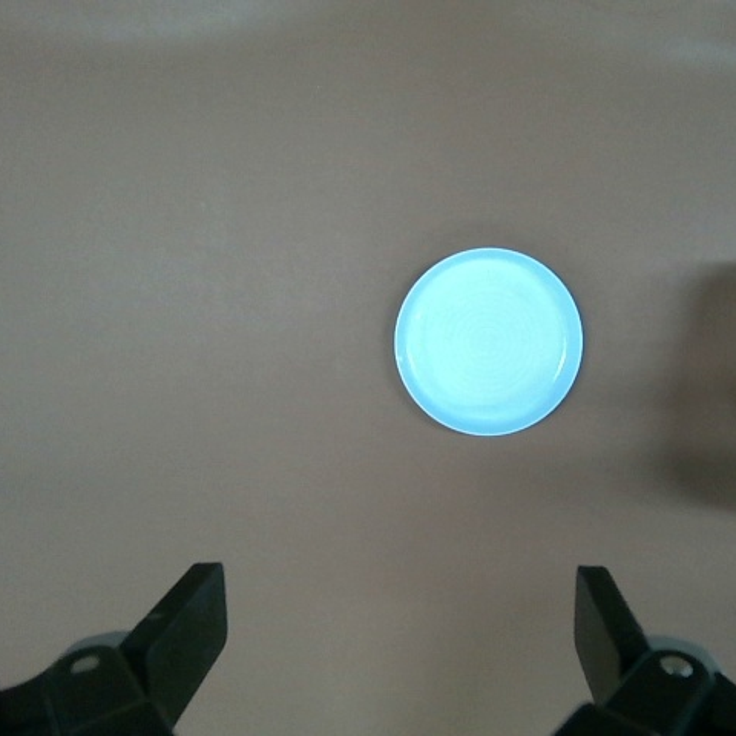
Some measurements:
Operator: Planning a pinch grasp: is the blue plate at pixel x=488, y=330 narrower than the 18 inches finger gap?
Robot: Yes
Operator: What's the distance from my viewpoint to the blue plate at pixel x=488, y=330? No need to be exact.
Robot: I'd estimate 60 centimeters.
